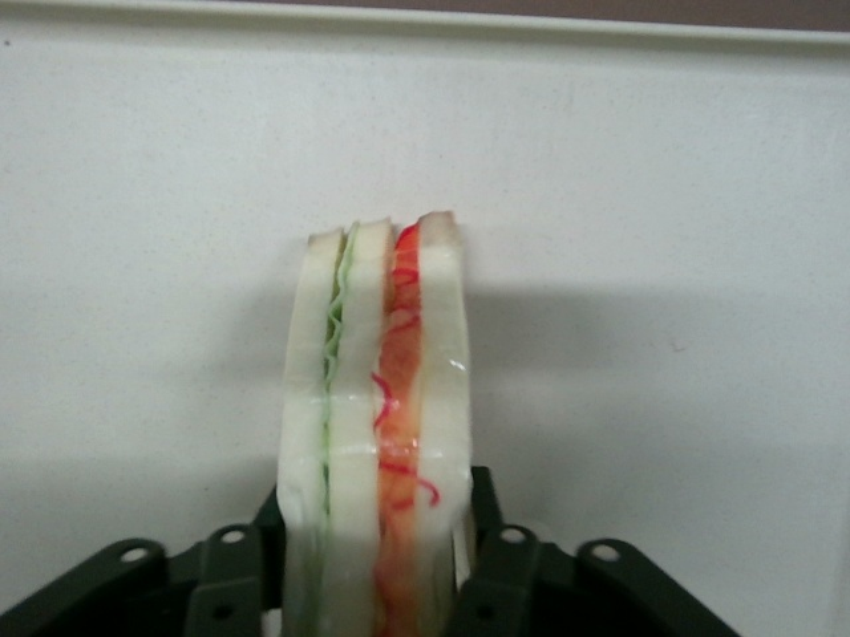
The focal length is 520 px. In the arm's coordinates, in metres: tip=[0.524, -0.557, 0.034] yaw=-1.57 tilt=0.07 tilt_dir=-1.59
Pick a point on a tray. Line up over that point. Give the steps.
Tray: at (666, 199)
Where the gripper would land: (390, 490)
Error right in the image ≈ 0.100 m
Error up in the image ≈ 0.091 m
Image right, in the arm's axes = (cos(yaw), sin(yaw)) = (cos(-1.57), sin(-1.57)) = (0.001, -1.000)
Image up, in the arm's axes = (-sin(yaw), cos(yaw)) = (1.000, 0.001)
Move = error right * image right + error up * image up = 0.100 * (0.001, -1.000) + 0.091 * (1.000, 0.001) = (0.091, -0.100) m
New position = tip + move = (0.524, -0.557) + (0.091, -0.100) = (0.615, -0.657) m
Distance to move = sqrt(0.091^2 + (-0.100)^2) = 0.135 m
Already lined up (within 0.02 m)? 0.135 >= 0.02, so no
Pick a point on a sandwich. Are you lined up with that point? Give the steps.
Sandwich: at (377, 412)
Where the gripper would land: (390, 490)
Error right in the image ≈ -0.002 m
Error up in the image ≈ 0.036 m
Image right, in the arm's axes = (cos(yaw), sin(yaw)) = (cos(-1.57), sin(-1.57)) = (0.001, -1.000)
Image up, in the arm's axes = (-sin(yaw), cos(yaw)) = (1.000, 0.001)
Move = error right * image right + error up * image up = -0.002 * (0.001, -1.000) + 0.036 * (1.000, 0.001) = (0.036, 0.002) m
New position = tip + move = (0.524, -0.557) + (0.036, 0.002) = (0.560, -0.555) m
Distance to move = sqrt(0.036^2 + 0.002^2) = 0.036 m
Lined up (within 0.02 m)? 0.036 >= 0.02, so no
